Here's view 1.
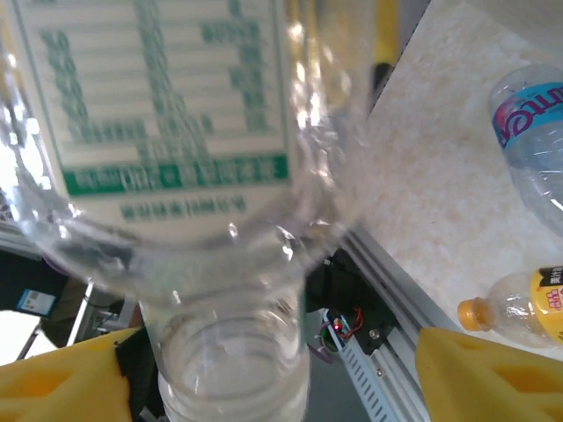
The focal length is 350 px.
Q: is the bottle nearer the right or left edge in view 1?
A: right
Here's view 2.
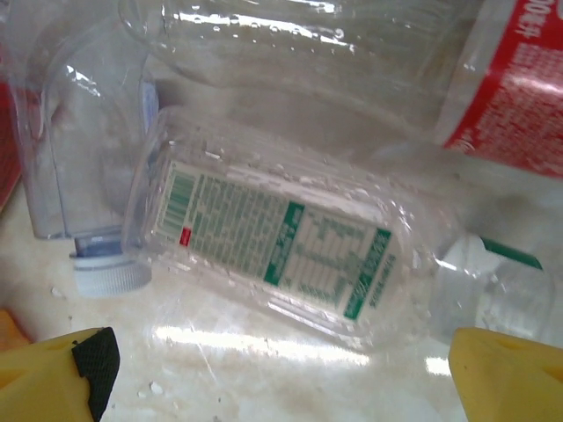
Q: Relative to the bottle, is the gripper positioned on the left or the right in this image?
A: right
